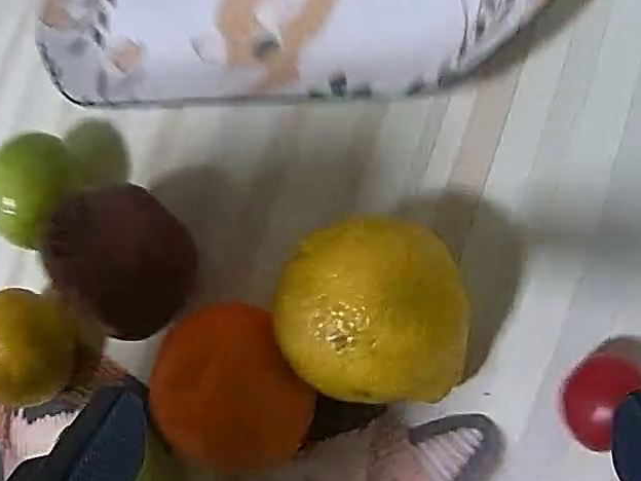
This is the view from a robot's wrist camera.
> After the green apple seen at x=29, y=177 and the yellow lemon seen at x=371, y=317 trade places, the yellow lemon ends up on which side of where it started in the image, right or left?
left
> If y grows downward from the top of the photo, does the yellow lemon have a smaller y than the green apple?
no
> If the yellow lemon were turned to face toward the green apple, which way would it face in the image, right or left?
left
